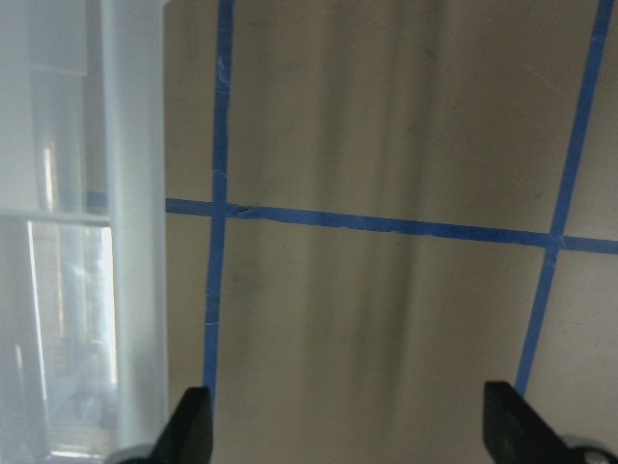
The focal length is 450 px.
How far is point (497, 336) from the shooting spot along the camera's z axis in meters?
0.333

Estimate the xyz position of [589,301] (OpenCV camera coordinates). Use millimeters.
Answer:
(204, 51, 328)

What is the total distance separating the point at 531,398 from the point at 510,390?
249mm

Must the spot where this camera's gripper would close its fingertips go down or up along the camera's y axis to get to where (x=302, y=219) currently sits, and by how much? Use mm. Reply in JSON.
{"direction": "up", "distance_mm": 66}

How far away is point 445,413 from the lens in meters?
0.347

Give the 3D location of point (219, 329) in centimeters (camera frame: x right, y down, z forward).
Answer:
(-6.6, 7.1, 32.7)

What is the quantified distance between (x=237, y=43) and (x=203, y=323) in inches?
7.55

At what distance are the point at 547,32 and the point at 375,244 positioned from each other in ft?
0.571

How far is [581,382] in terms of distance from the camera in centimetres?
34.3

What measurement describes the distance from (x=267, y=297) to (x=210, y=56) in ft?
0.542

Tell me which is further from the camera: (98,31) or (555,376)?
(555,376)

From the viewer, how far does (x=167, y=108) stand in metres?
0.290

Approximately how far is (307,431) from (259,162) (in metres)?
0.208

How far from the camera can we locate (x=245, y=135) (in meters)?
0.295

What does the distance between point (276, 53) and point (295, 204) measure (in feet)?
0.319

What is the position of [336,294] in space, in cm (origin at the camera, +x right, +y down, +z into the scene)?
(1.8, 4.5, 32.2)

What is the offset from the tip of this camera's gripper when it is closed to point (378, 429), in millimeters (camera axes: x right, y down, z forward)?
(40, 96, 189)

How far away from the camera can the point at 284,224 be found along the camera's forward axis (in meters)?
0.309

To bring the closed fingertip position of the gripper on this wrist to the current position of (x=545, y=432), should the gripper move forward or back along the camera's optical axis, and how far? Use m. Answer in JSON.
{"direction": "back", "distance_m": 0.048}

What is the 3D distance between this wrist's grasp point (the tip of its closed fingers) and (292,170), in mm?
174

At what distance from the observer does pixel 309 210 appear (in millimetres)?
308

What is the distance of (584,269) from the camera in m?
0.322

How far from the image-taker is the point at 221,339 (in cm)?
32.8
